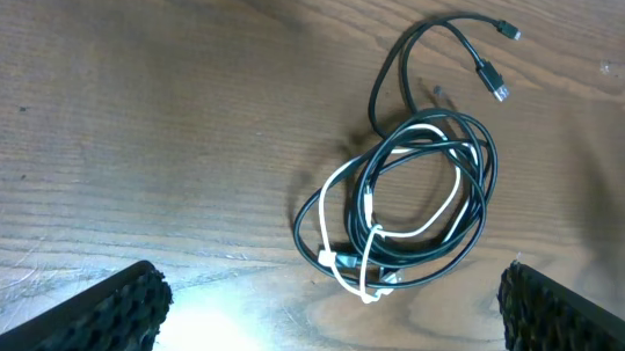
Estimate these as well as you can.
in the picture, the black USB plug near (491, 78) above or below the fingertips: above
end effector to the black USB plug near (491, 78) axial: 290 millimetres
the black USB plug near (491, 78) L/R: right
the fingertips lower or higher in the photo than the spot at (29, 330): higher
